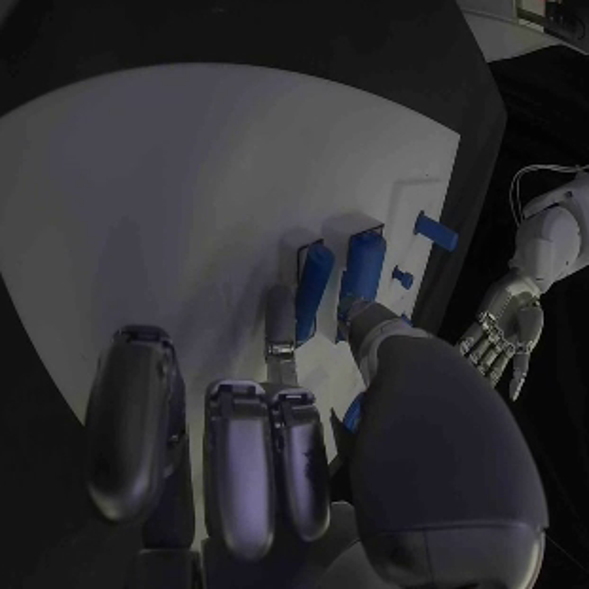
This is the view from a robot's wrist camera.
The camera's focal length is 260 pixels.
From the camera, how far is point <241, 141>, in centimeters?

10.3 centimeters.

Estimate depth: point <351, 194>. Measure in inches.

6.5 inches.

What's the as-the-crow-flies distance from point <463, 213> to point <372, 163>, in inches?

14.5 inches.

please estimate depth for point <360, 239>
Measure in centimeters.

15.1 centimeters.

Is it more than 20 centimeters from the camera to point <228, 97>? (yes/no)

No.

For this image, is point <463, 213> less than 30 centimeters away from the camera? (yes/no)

No.

